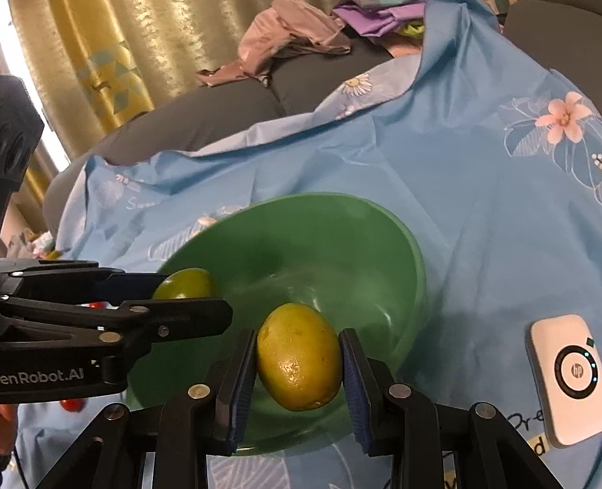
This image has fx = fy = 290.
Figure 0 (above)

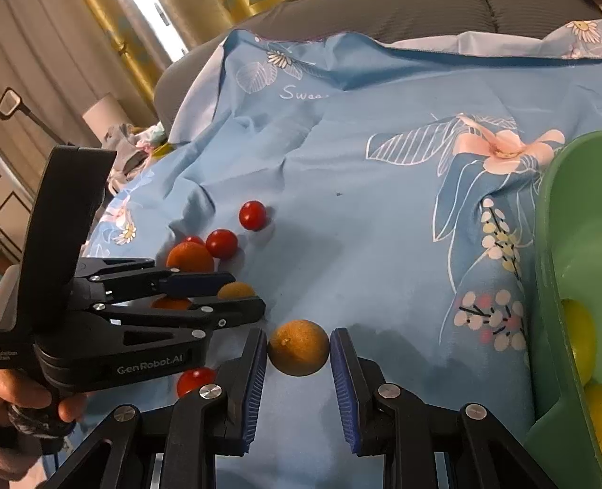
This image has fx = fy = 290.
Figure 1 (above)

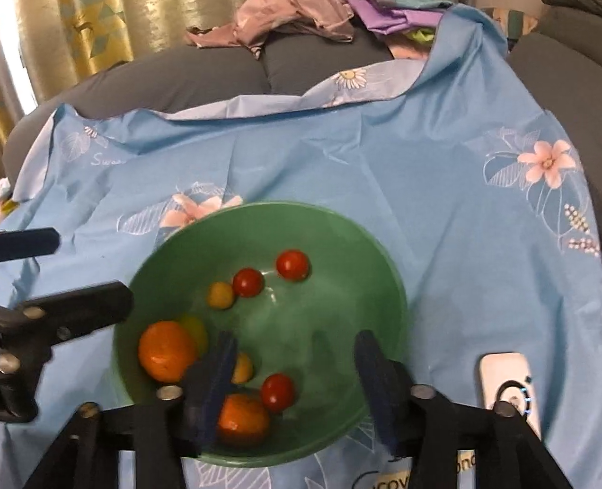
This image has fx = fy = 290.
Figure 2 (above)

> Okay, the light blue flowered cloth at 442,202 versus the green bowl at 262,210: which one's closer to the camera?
The green bowl
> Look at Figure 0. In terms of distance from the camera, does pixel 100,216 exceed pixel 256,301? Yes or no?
Yes
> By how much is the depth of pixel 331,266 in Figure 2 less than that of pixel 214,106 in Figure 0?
0.332 m
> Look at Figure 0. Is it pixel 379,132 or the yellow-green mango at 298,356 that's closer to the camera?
The yellow-green mango at 298,356
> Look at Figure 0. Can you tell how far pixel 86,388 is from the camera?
0.057 m
